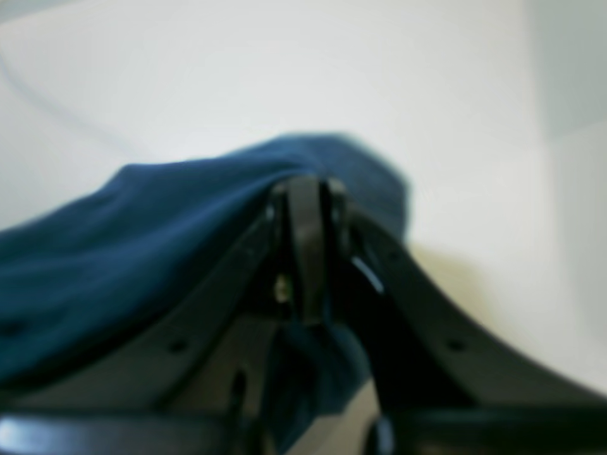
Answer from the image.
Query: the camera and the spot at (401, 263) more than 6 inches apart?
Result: no
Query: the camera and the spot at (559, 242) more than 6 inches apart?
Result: yes
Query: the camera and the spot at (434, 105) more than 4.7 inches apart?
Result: yes
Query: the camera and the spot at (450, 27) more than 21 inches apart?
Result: no
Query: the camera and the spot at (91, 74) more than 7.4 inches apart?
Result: yes
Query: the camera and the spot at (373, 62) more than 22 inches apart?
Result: no
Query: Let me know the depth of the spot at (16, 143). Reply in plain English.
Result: Measured from the camera, the spot at (16, 143) is 15.7 inches away.
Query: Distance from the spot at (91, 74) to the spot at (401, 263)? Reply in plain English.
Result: In the real scene, the spot at (401, 263) and the spot at (91, 74) are separated by 18.5 inches, point to point.
